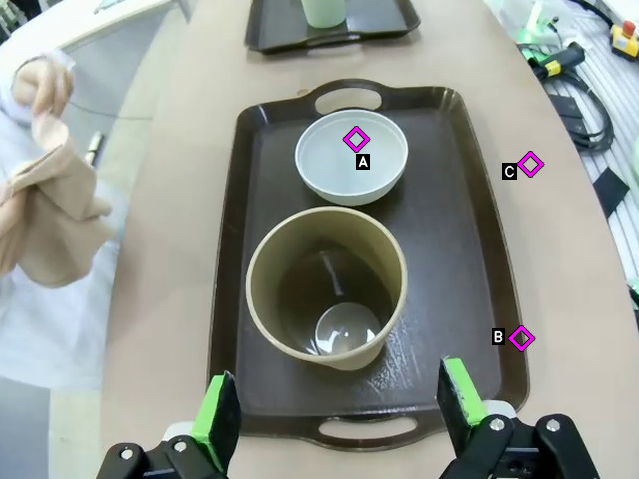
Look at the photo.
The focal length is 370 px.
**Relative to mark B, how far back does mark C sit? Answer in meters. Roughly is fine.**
~0.11 m

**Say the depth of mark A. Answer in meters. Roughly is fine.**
~0.41 m

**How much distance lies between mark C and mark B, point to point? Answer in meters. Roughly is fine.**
~0.22 m

